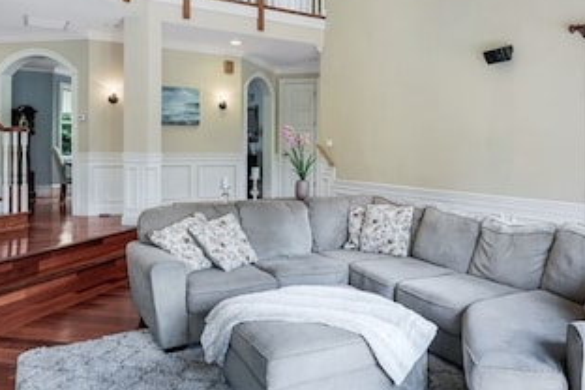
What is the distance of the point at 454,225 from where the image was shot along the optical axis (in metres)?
3.75

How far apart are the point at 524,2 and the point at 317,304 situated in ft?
10.6

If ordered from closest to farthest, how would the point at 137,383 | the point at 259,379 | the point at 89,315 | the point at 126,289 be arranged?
the point at 259,379 → the point at 137,383 → the point at 89,315 → the point at 126,289

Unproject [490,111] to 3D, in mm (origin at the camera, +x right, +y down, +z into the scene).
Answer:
(1842, -778, 4403)

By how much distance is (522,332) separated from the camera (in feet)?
7.50

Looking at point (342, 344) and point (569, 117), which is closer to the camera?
point (342, 344)

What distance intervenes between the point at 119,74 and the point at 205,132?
1.46 m

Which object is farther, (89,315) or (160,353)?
(89,315)

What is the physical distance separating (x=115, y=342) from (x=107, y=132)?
448 centimetres

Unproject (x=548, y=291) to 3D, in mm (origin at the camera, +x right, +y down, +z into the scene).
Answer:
(1571, 584, 2939)

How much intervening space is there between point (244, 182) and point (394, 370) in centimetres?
630

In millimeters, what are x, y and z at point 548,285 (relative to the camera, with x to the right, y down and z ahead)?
(1583, 554, 2959)

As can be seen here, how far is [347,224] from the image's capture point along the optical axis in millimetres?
4428

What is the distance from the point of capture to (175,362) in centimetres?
318

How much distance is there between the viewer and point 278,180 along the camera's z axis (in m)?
9.18

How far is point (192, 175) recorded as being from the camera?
7.91 m

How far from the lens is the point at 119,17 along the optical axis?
241 inches

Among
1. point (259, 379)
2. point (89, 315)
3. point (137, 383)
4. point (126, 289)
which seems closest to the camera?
point (259, 379)

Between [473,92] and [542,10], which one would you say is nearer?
[542,10]

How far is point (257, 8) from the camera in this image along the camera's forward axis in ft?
21.3

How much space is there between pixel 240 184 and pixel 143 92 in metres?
2.77

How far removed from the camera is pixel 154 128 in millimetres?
6004

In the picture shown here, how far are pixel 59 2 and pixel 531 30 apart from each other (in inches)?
190
